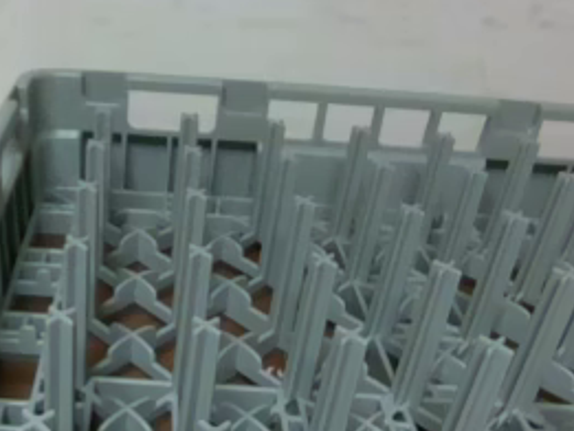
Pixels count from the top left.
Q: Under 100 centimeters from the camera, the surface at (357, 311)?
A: Yep.
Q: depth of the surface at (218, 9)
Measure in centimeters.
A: About 55.9 centimeters.
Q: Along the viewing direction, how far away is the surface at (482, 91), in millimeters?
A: 625 millimeters from the camera.
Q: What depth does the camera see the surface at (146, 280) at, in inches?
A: 16.3 inches.
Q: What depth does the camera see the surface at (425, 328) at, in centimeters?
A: The camera is 32.9 centimeters from the surface at (425, 328).
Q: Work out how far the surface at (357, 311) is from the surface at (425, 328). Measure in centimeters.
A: I'd say 10.6 centimeters.
